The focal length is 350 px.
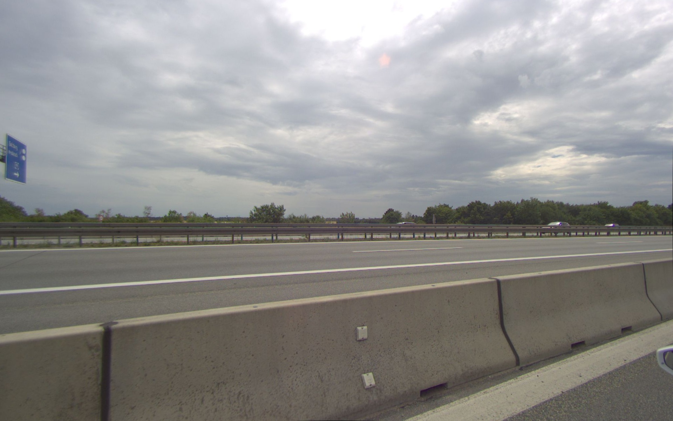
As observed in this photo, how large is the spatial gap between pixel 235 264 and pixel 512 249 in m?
11.6

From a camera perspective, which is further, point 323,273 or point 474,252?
point 474,252

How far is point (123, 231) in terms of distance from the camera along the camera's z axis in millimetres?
14418

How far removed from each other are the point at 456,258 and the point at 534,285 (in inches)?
298

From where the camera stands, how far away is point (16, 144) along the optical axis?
35.8 m

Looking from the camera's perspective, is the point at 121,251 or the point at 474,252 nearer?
the point at 121,251

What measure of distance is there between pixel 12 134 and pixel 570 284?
156 ft

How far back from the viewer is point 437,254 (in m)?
12.1

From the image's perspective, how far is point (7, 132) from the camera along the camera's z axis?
33.4m

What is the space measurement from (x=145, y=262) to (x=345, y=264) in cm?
542

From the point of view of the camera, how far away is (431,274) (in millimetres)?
8357

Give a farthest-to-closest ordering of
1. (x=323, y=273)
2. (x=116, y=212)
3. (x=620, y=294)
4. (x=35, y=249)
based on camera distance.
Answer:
1. (x=116, y=212)
2. (x=35, y=249)
3. (x=323, y=273)
4. (x=620, y=294)

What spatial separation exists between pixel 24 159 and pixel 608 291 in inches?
2004

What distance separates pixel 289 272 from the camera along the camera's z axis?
834 centimetres

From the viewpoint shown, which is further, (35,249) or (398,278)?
(35,249)

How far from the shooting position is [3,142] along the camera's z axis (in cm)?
3271

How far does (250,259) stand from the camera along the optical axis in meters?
10.4

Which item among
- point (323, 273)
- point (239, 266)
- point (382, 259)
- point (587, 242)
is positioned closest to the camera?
point (323, 273)

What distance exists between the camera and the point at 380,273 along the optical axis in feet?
28.1

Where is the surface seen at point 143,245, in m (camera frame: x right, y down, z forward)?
(-7.57, 1.21, 13.35)

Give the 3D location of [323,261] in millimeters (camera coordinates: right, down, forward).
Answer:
(-442, 1346, 9963)

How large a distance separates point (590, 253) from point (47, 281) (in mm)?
17078

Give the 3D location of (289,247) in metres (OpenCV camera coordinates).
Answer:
(-1.97, 1.31, 13.70)
